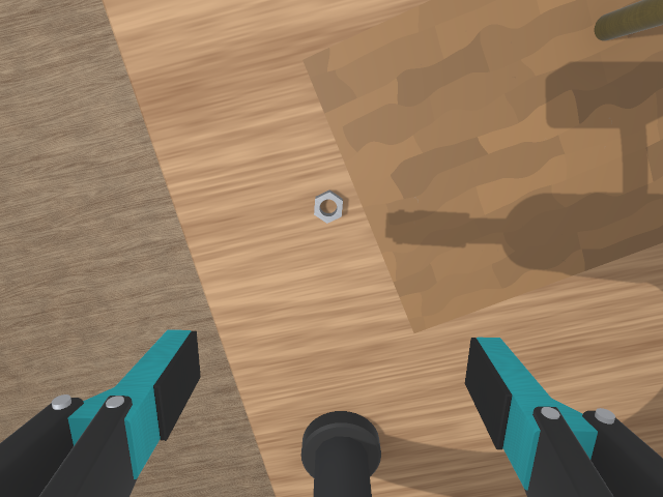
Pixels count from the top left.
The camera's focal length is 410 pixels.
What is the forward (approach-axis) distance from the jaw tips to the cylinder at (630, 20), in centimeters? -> 20.1 centimeters.
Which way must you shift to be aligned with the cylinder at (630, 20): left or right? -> Right.
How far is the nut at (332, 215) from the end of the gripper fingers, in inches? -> 9.1 inches.
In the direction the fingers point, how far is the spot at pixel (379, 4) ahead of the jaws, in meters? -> 0.245 meters.
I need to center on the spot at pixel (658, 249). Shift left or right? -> Right.
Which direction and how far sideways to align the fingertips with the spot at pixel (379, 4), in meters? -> Right: 0.036 meters.
